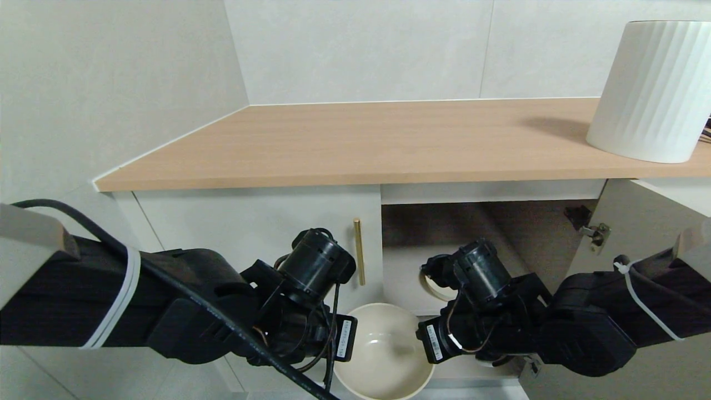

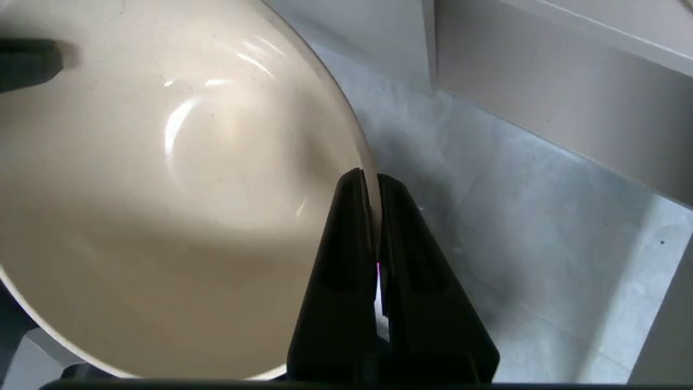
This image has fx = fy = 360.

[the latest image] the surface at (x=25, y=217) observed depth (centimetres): 16
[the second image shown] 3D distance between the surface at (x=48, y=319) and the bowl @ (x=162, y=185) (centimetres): 8
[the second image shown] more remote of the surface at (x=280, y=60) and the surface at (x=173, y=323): surface at (x=173, y=323)
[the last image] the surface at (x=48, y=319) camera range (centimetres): 16
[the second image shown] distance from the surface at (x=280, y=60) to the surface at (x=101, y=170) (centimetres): 11
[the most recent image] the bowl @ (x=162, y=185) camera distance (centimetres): 19
